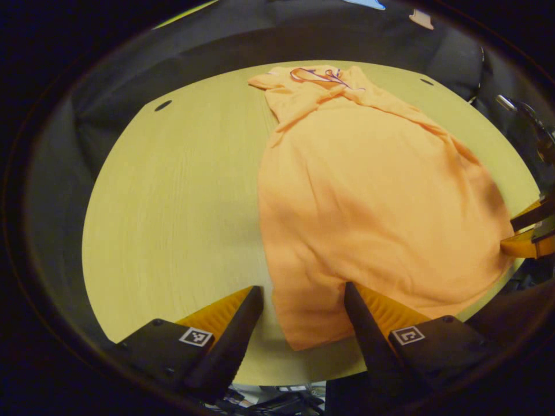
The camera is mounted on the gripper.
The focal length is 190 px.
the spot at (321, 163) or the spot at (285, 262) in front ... spot at (285, 262)
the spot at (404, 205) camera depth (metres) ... 0.152
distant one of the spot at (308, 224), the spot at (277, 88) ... spot at (277, 88)
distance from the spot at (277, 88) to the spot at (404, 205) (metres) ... 0.322
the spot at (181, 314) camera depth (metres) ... 0.139
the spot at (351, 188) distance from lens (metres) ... 0.170
